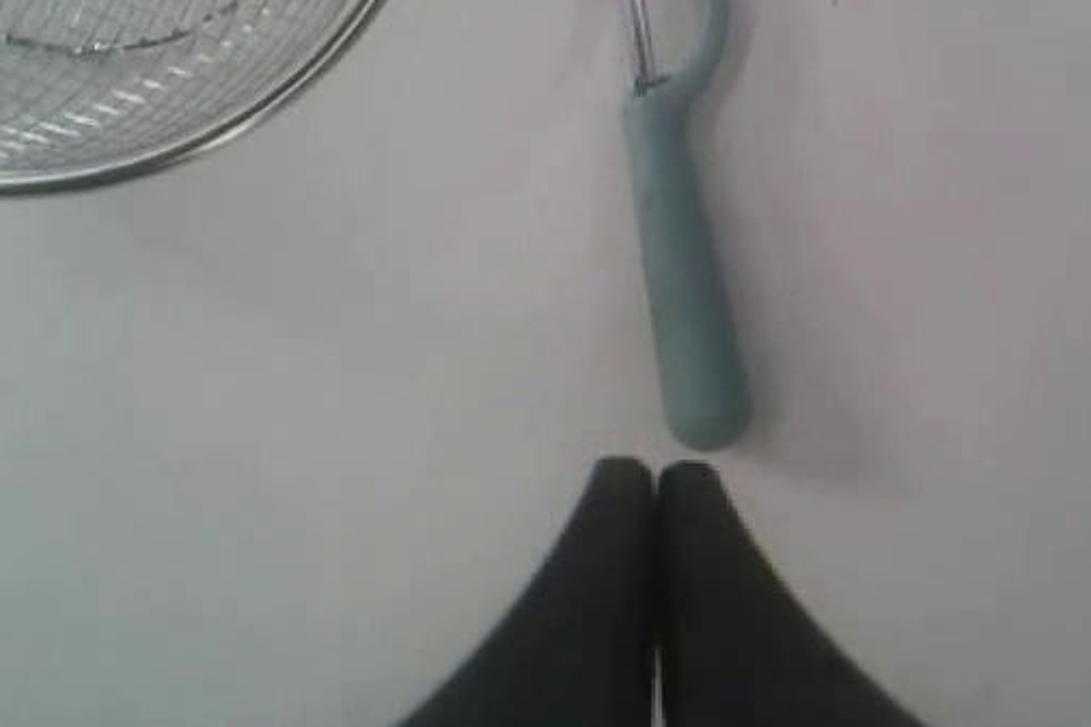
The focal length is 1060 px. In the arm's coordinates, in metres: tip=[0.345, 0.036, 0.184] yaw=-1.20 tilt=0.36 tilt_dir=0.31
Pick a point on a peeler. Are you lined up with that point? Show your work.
Peeler: at (706, 395)
Spot straight below the gripper: (621, 374)
Error right in the picture ≈ 0.022 m
Error up in the picture ≈ -0.004 m
Picture right, in the arm's axes = (cos(yaw), sin(yaw)) = (cos(-1.20), sin(-1.20)) = (0.362, -0.932)
Picture up, in the arm's axes = (-sin(yaw), cos(yaw)) = (0.932, 0.362)
Move = error right * picture right + error up * picture up = 0.022 * (0.362, -0.932) + (-0.004) * (0.932, 0.362) = (0.004, -0.022) m
Target = tip + move = (0.345, 0.036) + (0.004, -0.022) = (0.349, 0.014) m
Distance to move = sqrt(0.004^2 + (-0.022)^2) = 0.022 m
Lined up (within 0.02 m)? 0.022 >= 0.02, so no
